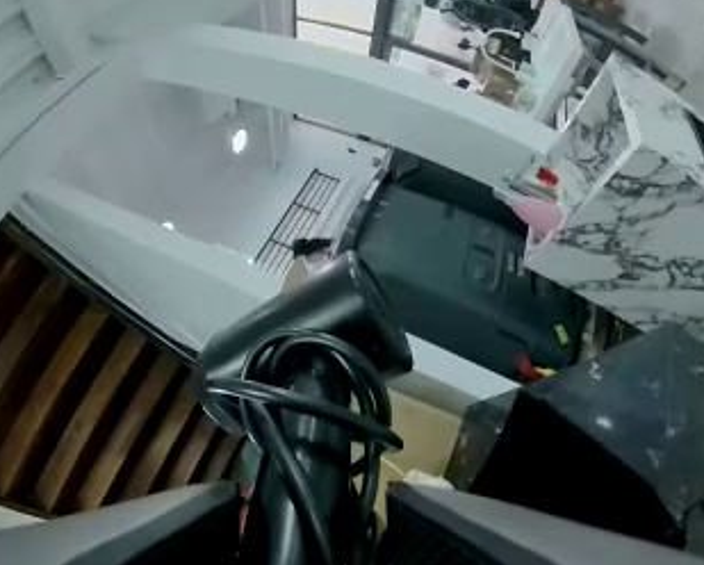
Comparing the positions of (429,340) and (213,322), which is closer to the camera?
(429,340)

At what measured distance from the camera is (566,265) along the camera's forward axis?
2.748ft

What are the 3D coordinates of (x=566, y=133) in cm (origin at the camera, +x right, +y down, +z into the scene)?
(66.5, -46.6, 96.6)

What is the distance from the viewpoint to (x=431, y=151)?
1335 millimetres

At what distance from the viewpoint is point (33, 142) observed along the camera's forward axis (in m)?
1.038

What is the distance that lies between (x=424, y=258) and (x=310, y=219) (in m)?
4.671

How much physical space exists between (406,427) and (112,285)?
1.849 meters

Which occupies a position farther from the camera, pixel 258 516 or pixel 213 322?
pixel 213 322

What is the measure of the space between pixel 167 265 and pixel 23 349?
3.134ft

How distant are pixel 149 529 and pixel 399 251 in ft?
3.768

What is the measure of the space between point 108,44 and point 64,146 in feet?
1.919

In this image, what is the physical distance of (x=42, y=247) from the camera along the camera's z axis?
4.163ft

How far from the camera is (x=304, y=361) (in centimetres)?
11.6

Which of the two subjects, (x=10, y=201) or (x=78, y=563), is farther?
(x=10, y=201)

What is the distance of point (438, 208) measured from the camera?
1335 mm

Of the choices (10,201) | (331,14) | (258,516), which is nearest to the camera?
(258,516)

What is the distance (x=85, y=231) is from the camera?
117.6 centimetres

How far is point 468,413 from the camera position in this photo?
69.0cm

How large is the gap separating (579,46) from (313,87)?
1.110 m

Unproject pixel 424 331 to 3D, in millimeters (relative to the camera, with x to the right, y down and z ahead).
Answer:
(258, 170, 1205)

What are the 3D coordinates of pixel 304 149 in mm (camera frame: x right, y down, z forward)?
(-868, -2534, 6322)

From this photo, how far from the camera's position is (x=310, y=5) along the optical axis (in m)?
4.697

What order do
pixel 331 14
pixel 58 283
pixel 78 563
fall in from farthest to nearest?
pixel 331 14 → pixel 58 283 → pixel 78 563
